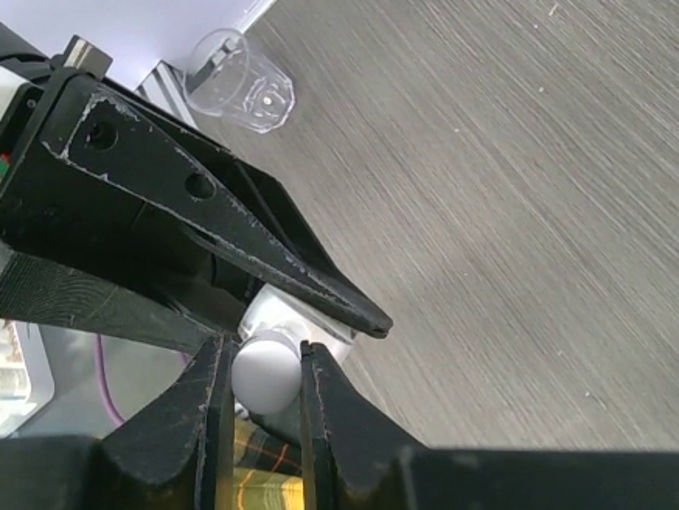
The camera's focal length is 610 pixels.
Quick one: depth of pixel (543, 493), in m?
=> 0.033 m
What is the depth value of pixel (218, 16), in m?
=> 0.734 m
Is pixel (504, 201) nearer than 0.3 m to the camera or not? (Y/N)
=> N
